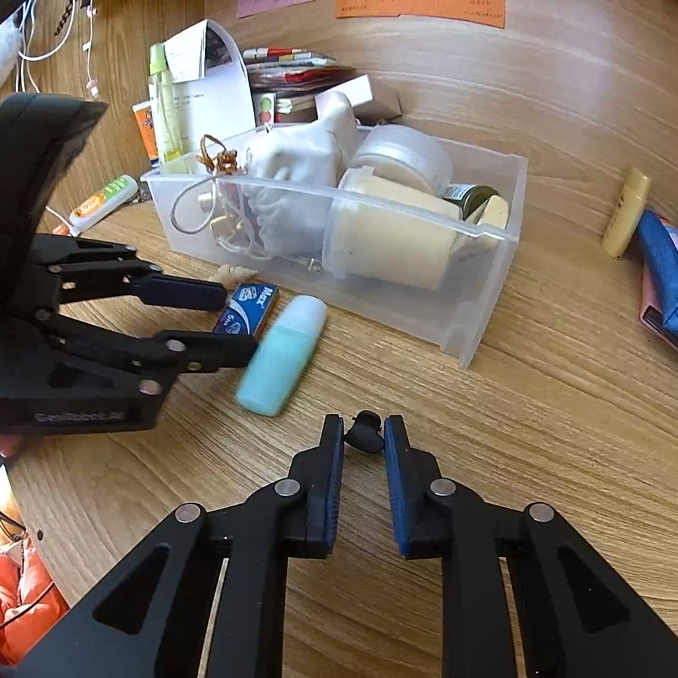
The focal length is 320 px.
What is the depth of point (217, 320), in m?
0.183
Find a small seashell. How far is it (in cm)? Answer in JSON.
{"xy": [234, 271], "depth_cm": 19.6}
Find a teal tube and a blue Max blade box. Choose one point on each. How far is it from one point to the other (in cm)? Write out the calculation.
Teal tube: pixel (282, 358), depth ≈ 14.9 cm
Blue Max blade box: pixel (246, 307), depth ≈ 17.6 cm
Gap in the image plane ≈ 4.0 cm
Depth gap = 17.6 − 14.9 = 2.7 cm
Straight-line distance = √(gap in the image plane² + depth gap²) = √(4.0² + 2.7²) = 4.8 cm
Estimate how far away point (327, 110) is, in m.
0.164
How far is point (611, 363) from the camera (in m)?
0.165
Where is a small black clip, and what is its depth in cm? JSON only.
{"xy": [363, 432], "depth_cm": 12.2}
